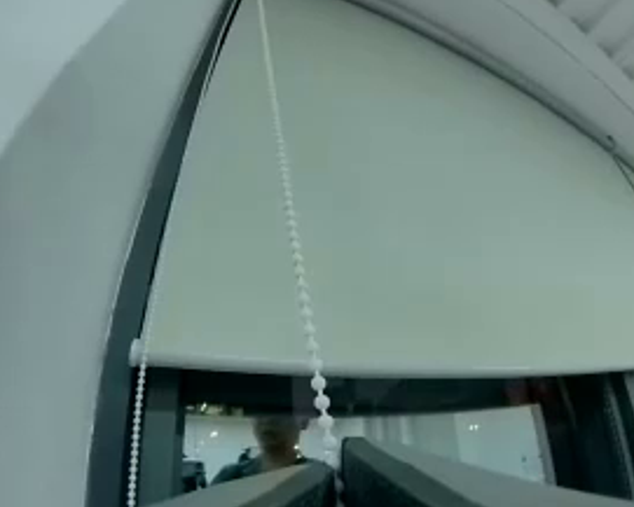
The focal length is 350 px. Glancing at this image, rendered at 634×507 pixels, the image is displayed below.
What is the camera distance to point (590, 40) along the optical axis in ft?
3.982

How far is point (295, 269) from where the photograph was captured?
35.2cm

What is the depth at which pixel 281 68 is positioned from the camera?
1.842 ft

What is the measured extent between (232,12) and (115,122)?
0.565 metres

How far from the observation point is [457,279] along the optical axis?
1.443 feet

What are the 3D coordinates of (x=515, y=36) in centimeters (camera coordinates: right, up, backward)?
(69.2, 78.6, -105.1)

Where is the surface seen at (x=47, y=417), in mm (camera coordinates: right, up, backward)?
(-149, -87, -155)

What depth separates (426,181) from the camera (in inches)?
21.08

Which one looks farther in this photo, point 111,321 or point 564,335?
point 564,335

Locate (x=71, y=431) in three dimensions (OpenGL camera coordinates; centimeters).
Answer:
(-16.5, -11.5, -19.2)

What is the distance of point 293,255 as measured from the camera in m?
0.363

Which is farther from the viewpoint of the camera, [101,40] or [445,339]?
[445,339]

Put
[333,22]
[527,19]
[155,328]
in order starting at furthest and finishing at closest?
[527,19] → [333,22] → [155,328]

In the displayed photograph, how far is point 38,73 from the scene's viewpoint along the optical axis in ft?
0.371

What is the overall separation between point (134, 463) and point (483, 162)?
733mm

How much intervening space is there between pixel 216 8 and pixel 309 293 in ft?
1.838

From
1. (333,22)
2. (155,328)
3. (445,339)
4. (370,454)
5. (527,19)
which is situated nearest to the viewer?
(370,454)

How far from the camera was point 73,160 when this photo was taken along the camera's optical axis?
16.1 cm

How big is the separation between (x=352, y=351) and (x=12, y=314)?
27.1 centimetres

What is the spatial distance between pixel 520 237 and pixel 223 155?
500mm

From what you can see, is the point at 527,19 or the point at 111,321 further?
the point at 527,19

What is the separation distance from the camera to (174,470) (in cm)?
27.6

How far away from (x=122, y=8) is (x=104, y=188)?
4.52 inches
